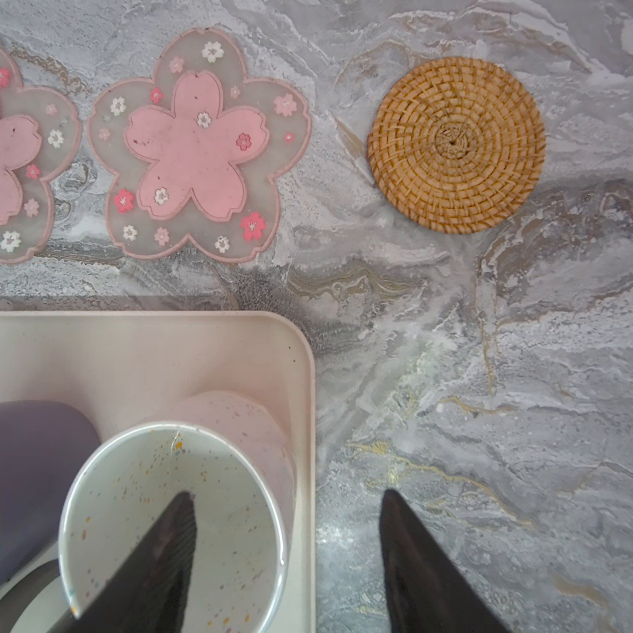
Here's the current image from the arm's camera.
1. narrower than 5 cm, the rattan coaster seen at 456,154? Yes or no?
No.
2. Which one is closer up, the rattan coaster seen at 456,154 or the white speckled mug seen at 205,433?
Comparing how far the rattan coaster seen at 456,154 and the white speckled mug seen at 205,433 are from the camera, the nearer is the white speckled mug.
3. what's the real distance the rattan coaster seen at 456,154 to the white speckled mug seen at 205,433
The Euclidean distance from the rattan coaster seen at 456,154 to the white speckled mug seen at 205,433 measures 8.5 in.
